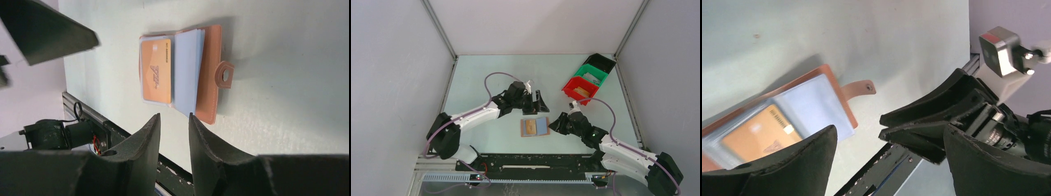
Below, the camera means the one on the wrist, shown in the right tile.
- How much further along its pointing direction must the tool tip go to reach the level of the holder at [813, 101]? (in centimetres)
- 7.1 centimetres
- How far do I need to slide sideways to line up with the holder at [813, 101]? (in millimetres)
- 93 millimetres left
